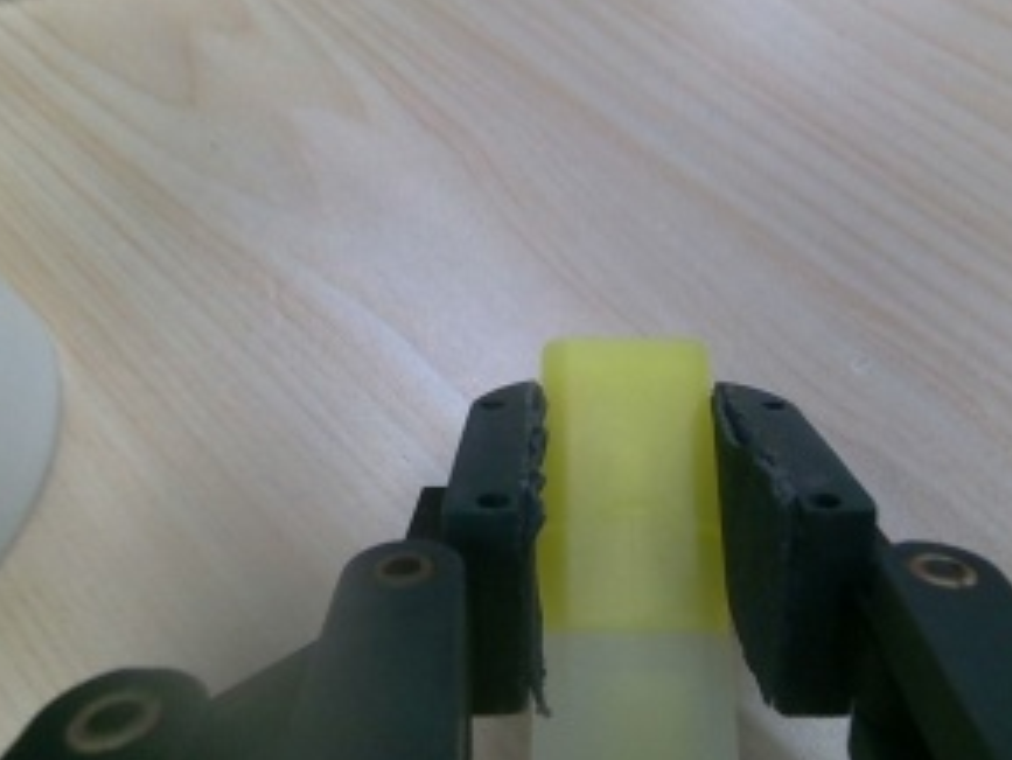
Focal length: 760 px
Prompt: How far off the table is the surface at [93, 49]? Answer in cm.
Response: About 0 cm

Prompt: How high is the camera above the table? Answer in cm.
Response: About 11 cm

